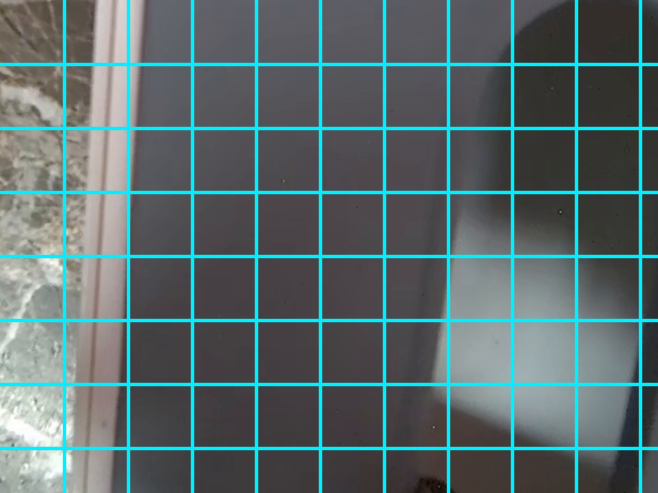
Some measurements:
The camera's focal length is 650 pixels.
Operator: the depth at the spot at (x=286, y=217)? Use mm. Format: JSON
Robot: {"answer_mm": 85}
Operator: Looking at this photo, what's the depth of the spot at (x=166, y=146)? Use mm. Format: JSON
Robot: {"answer_mm": 79}
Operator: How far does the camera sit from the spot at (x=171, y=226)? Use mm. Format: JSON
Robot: {"answer_mm": 82}
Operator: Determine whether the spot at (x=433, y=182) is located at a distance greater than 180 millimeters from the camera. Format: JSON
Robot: {"answer": false}
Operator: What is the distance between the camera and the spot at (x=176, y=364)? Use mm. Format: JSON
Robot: {"answer_mm": 88}
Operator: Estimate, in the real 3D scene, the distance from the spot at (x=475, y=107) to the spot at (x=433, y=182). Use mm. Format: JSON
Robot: {"answer_mm": 10}
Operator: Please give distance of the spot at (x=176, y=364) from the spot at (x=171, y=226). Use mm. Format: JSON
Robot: {"answer_mm": 18}
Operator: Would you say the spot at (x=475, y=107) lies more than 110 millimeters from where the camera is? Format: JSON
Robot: {"answer": false}
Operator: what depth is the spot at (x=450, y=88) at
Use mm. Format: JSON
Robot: {"answer_mm": 84}
